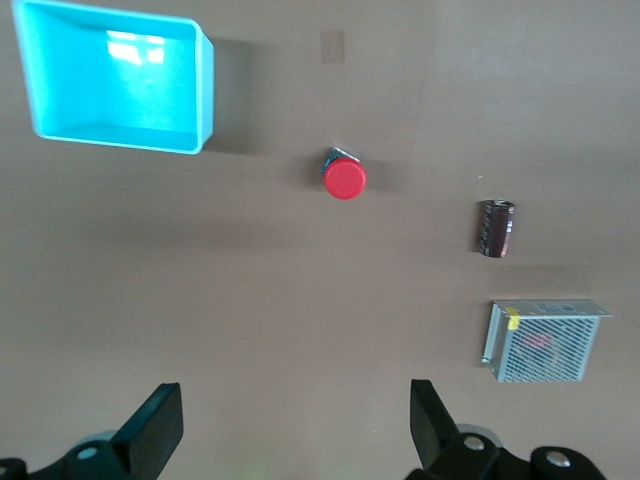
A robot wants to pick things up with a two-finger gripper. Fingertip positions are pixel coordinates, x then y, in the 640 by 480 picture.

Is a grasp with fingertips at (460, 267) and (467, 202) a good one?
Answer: No

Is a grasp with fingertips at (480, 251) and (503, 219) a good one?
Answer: No

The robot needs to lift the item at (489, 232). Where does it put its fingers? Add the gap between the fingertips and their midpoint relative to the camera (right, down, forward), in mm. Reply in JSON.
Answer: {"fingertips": [[489, 259], [497, 193]], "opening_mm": 84, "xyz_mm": [203, -19, 459]}

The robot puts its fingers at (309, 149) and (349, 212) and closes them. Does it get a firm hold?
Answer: Yes

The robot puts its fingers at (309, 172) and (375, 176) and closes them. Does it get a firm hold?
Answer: Yes

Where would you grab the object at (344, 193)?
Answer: [[314, 181], [371, 164]]

